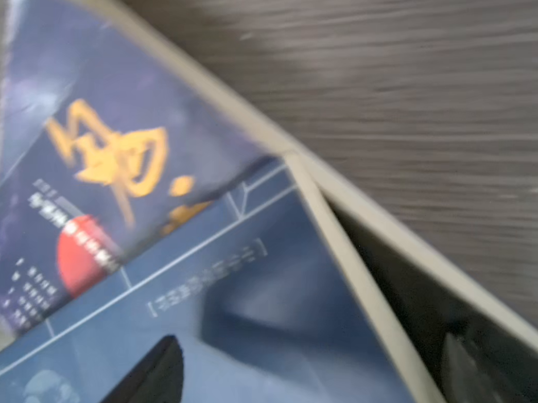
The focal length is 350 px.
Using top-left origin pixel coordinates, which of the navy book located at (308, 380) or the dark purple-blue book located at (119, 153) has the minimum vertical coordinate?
the dark purple-blue book
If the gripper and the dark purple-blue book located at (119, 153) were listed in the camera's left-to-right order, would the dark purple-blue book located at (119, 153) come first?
yes
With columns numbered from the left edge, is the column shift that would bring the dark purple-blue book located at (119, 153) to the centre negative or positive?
positive
